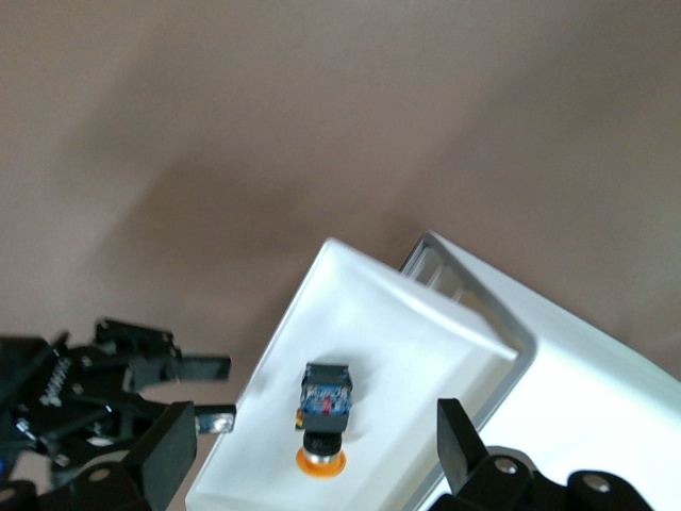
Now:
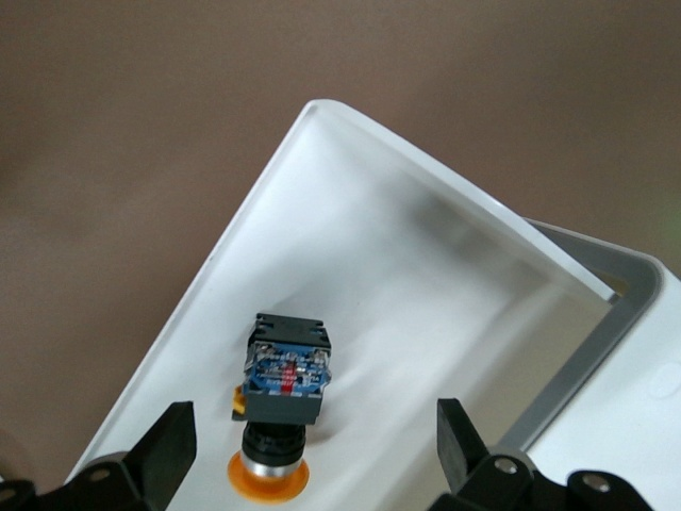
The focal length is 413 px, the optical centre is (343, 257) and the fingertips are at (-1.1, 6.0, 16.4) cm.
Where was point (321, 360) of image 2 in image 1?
[345, 394]
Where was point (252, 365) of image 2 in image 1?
[304, 399]
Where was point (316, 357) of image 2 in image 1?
[342, 392]
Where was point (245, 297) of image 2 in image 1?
[299, 354]
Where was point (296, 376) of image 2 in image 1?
[331, 404]
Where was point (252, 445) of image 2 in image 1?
[309, 444]
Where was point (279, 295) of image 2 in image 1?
[319, 351]
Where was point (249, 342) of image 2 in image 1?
[302, 383]
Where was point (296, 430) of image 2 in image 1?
[334, 435]
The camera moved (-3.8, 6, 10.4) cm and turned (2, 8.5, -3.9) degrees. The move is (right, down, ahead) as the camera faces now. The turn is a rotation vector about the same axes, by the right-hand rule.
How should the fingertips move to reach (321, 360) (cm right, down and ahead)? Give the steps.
Same point in image 1: (345, 394)
Lens distortion: small
With the camera's turn undone = (345, 394) rotated by (-2, -8.5, 3.9) degrees = (273, 410)
Shift in y = 410 - 360 = 50 px
Pixels from centre = 410 - 257 = 153 px
Depth = (focal length * move down - pixels from centre * move ahead) / shift = (413 * 6 - 153 * 10.4) / 50 = (2478 - 1591.2) / 50 = 886.8 / 50 = 17.7 cm
Right of the camera = (x - centre x) * depth / focal length = (321 - 343) * 17.7 / 413 = -0.9 cm
Down from the camera = (y - centre y) * depth / focal length = (360 - 257) * 17.7 / 413 = 4.4 cm
From the fingertips = (right, down, depth) - fingertips = (-0.9, 4.4, 17.7) - (-1.1, 6.0, 16.4) = (0.2, -1.6, 1.3) cm
Is that point where the fingertips would close? no
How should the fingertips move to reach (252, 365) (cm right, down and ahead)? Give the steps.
Same point in image 1: (304, 399)
Lens distortion: small
With the camera's turn undone = (304, 399) rotated by (-2, -8.5, 3.9) degrees = (229, 414)
Shift in y = 414 - 365 = 49 px
Pixels from centre = 414 - 257 = 157 px
Depth = (focal length * move down - pixels from centre * move ahead) / shift = (413 * 6 - 157 * 10.4) / 49 = (2478 - 1632.8) / 49 = 845.2 / 49 = 17.2 cm
Right of the camera = (x - centre x) * depth / focal length = (252 - 343) * 17.2 / 413 = -3.8 cm
Down from the camera = (y - centre y) * depth / focal length = (365 - 257) * 17.2 / 413 = 4.5 cm
From the fingertips = (right, down, depth) - fingertips = (-3.8, 4.5, 17.2) - (-1.1, 6.0, 16.4) = (-2.7, -1.5, 0.8) cm
Is that point where the fingertips would close? maybe
